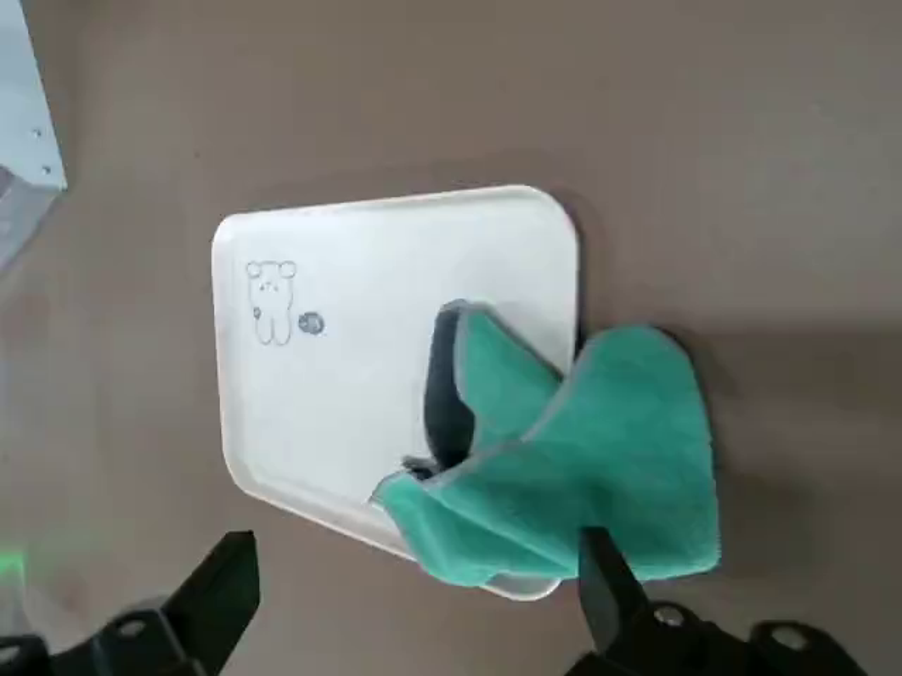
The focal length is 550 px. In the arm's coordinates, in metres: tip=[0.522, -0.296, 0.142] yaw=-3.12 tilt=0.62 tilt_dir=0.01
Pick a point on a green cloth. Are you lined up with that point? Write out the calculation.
Green cloth: at (578, 452)
Spot straight below the gripper: (577, 438)
Error right in the image ≈ 0.001 m
Error up in the image ≈ -0.006 m
Image right, in the arm's axes = (cos(yaw), sin(yaw)) = (cos(-3.12), sin(-3.12)) = (-1.000, -0.022)
Image up, in the arm's axes = (-sin(yaw), cos(yaw)) = (0.022, -1.000)
Move = error right · image right + error up · image up = 0.001 · (-1.000, -0.022) + (-0.006) · (0.022, -1.000) = (-0.001, 0.006) m
Target = tip + move = (0.522, -0.296) + (-0.001, 0.006) = (0.521, -0.290) m
Length of the move = √((-0.001)² + 0.006²) = 0.006 m
Lined up (within 0.02 m)? 0.006 < 0.02, so yes
